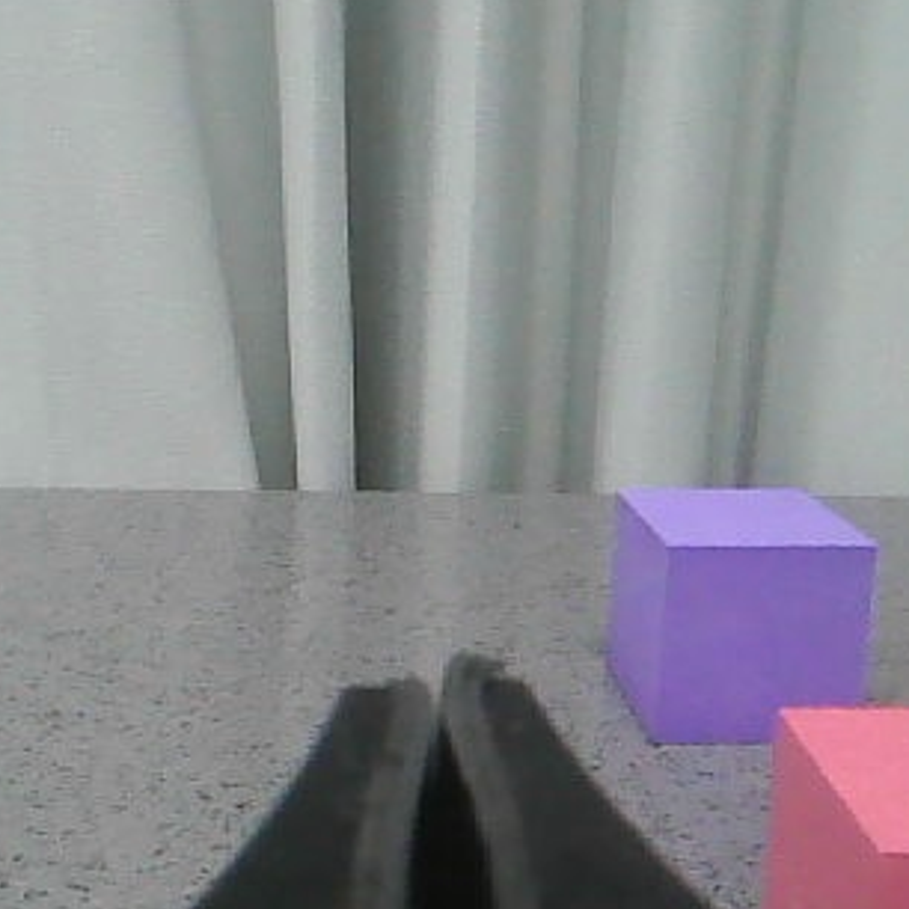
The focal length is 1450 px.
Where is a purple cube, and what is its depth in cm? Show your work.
Location: (741, 586)
Edges: (613, 613), (872, 620)
Size in the image = sqrt((872 - 613)^2 + (620 - 613)^2) = 259 px
Real size: about 7.8 cm
Depth = focal length * real size / size in the image = 1450 * 7.8 / 259 = 43.7 cm
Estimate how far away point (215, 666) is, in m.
0.47
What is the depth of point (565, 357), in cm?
70.0
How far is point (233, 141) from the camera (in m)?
0.65
